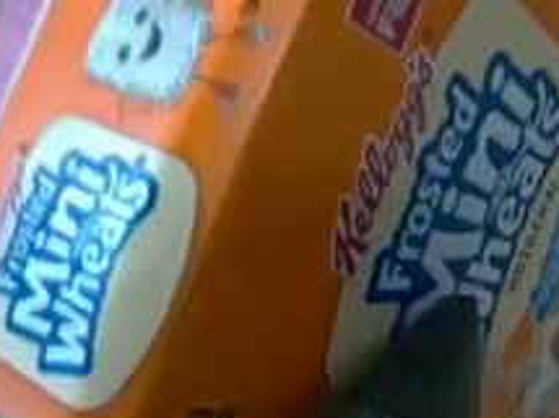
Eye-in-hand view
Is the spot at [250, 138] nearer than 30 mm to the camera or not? No.
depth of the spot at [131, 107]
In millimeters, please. Approximately 81 mm.
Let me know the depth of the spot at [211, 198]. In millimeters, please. Approximately 76 mm.
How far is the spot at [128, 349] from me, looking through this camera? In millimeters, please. Approximately 76 mm.
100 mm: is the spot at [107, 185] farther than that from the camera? No.
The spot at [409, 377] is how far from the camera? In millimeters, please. Approximately 79 mm.
